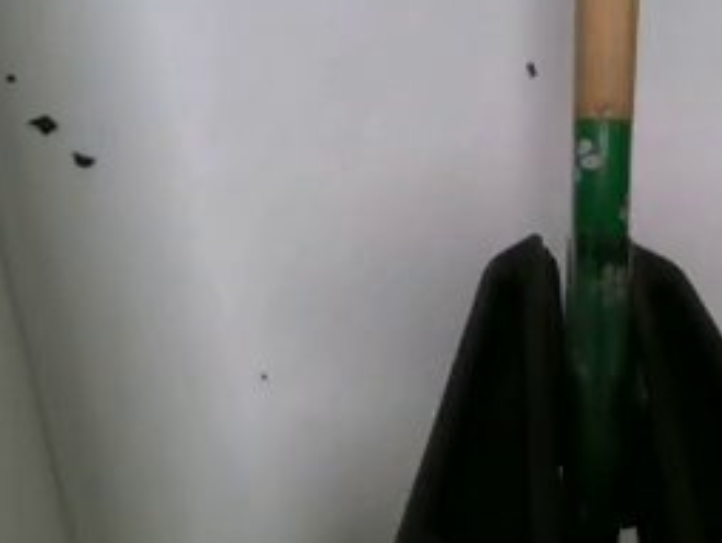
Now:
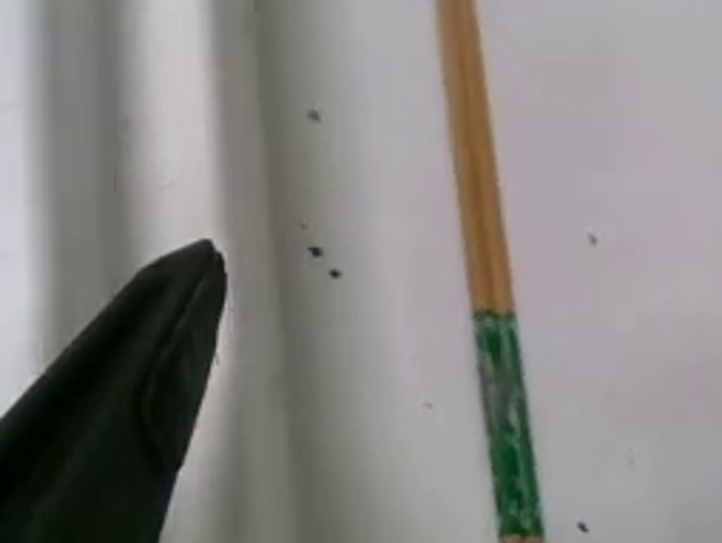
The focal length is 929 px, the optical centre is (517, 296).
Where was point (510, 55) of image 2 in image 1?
out of view
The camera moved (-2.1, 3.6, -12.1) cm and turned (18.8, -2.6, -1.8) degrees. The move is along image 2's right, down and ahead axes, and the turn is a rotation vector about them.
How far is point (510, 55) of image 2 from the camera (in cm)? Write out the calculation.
Same point in image 1: out of view, so can't triangulate
Depth ~ 27.9 cm
